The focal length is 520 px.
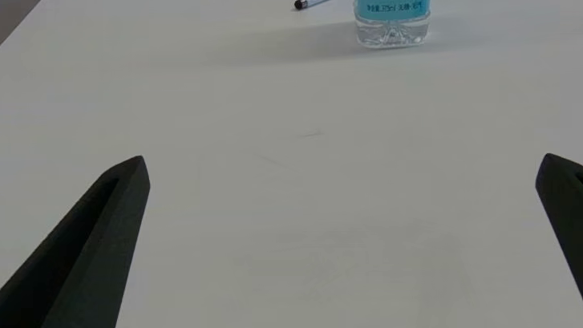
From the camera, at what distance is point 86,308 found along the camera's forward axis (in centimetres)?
8.2

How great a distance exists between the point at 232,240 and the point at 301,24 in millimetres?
257

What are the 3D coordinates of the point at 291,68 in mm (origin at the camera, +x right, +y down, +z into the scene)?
(0, -71, 395)

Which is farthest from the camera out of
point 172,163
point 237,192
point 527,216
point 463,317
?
point 172,163

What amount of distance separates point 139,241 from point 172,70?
18.4 centimetres

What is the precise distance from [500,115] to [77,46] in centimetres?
35.5

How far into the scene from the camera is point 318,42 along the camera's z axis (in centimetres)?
42.6

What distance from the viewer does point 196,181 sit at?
30.0 centimetres

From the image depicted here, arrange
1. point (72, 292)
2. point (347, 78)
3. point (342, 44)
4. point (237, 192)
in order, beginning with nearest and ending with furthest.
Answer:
point (72, 292)
point (237, 192)
point (347, 78)
point (342, 44)

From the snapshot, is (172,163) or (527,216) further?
(172,163)

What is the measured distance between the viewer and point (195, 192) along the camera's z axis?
0.960ft

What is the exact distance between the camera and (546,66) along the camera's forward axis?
0.364m

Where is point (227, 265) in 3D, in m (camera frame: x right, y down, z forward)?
(-0.031, 0.049, 0.247)

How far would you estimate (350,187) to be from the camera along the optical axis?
28.3cm

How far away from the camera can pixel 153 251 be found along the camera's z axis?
259mm

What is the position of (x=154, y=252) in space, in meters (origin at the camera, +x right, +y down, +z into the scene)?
(-0.068, 0.044, 0.259)

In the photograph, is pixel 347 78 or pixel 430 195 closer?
pixel 430 195

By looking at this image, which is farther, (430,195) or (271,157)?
(271,157)

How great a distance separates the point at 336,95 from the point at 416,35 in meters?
0.096

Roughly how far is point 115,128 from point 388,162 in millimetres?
184

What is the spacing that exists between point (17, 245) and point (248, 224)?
122 millimetres

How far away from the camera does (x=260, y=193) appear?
0.938 ft

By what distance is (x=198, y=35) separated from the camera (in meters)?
0.458
